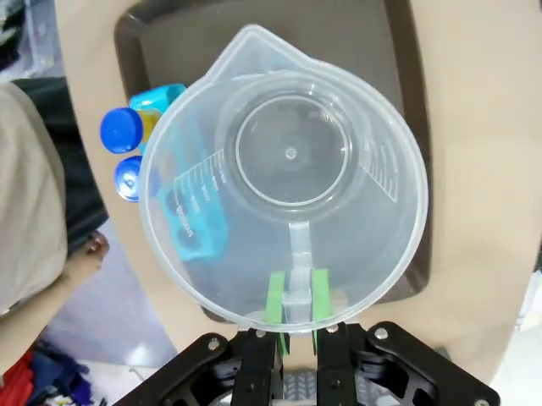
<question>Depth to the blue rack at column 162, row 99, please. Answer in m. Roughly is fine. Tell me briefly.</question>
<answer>The blue rack at column 162, row 99 has a depth from the camera of 0.24 m.</answer>
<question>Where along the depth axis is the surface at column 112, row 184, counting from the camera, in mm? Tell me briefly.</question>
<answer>The depth of the surface at column 112, row 184 is 342 mm.</answer>
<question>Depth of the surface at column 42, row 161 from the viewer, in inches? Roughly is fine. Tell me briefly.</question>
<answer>The range from the camera to the surface at column 42, row 161 is 13 in.</answer>
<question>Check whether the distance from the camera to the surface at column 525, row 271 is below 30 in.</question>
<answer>yes</answer>
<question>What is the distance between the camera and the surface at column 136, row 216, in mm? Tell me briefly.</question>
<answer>The depth of the surface at column 136, row 216 is 357 mm.</answer>
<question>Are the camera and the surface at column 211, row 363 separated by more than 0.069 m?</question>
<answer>yes</answer>
